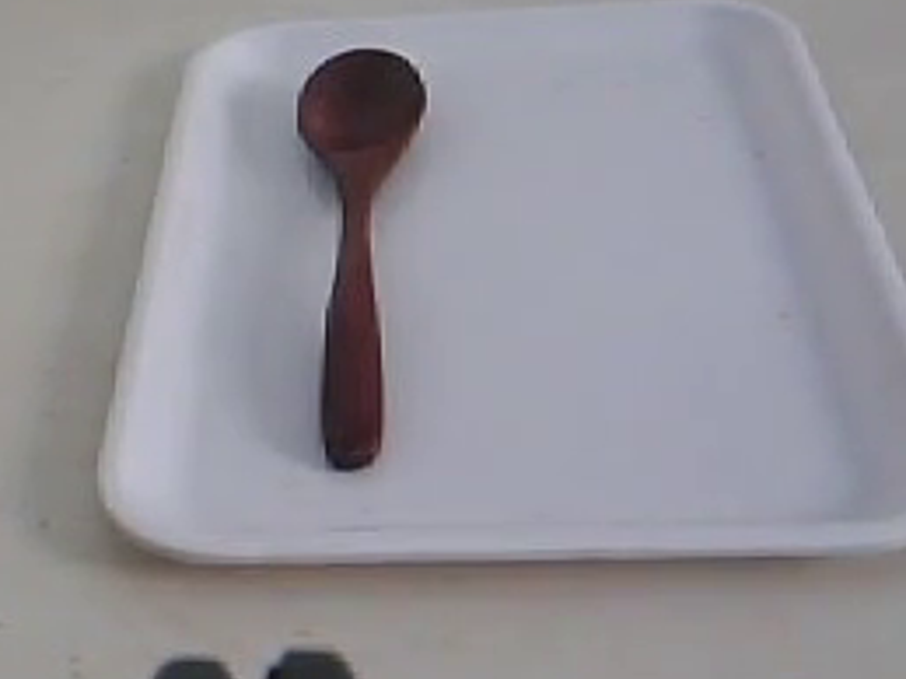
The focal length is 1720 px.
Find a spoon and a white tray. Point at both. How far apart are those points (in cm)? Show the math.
Spoon: pixel (365, 92), depth ~ 52.9 cm
White tray: pixel (662, 348), depth ~ 44.0 cm
Offset in the image plane ~ 10.4 cm
Depth offset = 52.9 - 44.0 = 8.9 cm
Straight-line distance = sqrt(offset in the image plane**2 + depth offset**2) = sqrt(10.4**2 + 8.9**2) = 13.7 cm
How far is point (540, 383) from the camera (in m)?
0.432
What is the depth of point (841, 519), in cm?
38.3
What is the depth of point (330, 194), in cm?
51.3
